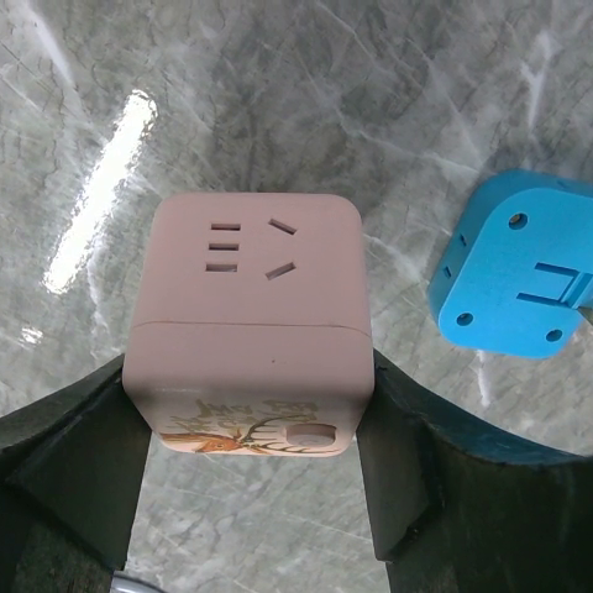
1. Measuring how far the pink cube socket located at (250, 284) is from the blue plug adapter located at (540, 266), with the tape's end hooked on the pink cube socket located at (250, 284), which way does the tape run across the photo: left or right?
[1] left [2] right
[2]
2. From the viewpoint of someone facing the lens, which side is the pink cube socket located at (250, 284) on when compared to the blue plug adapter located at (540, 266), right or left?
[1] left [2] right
[2]
